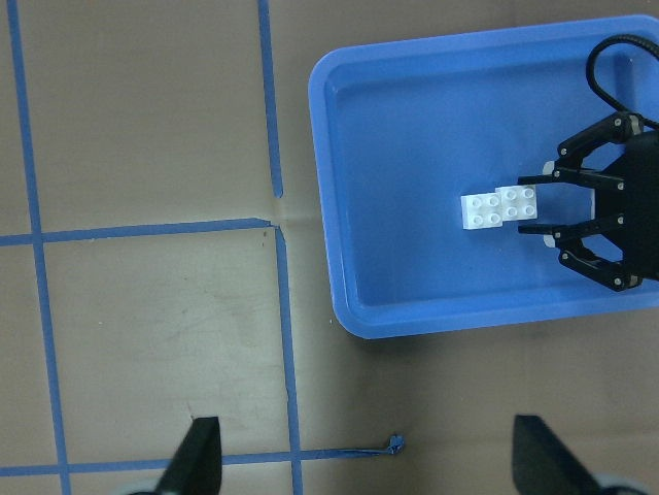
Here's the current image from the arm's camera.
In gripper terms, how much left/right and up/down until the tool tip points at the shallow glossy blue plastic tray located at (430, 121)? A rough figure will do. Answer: right 3 in, up 6 in
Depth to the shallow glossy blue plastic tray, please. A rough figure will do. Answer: 18 in
